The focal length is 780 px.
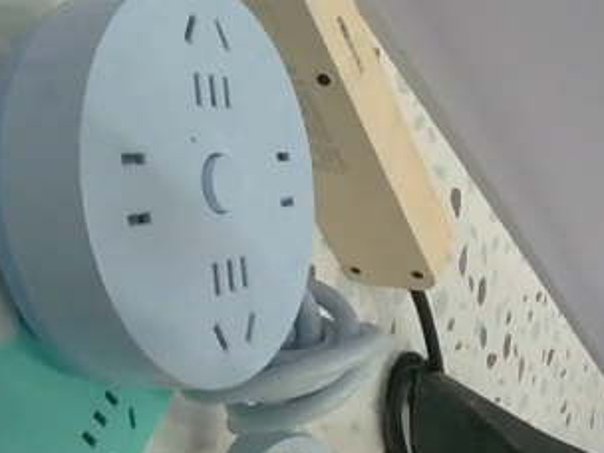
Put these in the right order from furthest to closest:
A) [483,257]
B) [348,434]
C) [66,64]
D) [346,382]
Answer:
[483,257] → [348,434] → [346,382] → [66,64]

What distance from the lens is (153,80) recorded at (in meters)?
0.17

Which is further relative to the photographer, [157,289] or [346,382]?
[346,382]

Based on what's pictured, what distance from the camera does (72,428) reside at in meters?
0.20

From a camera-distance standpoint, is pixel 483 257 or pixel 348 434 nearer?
pixel 348 434

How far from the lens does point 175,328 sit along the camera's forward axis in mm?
174

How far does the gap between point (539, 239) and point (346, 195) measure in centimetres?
33.5

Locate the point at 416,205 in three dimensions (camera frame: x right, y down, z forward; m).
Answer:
(0.048, -0.009, 0.335)

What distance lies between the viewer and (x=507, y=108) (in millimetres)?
471

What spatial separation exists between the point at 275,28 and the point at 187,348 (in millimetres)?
138

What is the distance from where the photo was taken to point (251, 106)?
0.21 metres

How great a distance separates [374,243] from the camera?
1.152ft

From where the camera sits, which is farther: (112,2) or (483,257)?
(483,257)

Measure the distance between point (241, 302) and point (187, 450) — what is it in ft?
0.38

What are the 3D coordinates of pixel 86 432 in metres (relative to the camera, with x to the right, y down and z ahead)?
(-0.058, 0.056, 0.202)

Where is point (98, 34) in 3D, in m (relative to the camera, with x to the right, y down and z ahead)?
(-0.044, -0.041, 0.164)

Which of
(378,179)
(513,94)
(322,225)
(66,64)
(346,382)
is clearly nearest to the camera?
(66,64)

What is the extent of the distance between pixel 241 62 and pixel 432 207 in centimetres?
16.4

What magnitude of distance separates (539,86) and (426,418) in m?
0.34

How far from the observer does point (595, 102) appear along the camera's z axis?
1.461 feet

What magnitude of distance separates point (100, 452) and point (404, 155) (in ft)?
0.58

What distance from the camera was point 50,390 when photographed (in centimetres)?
18.7

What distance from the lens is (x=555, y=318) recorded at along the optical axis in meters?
0.68
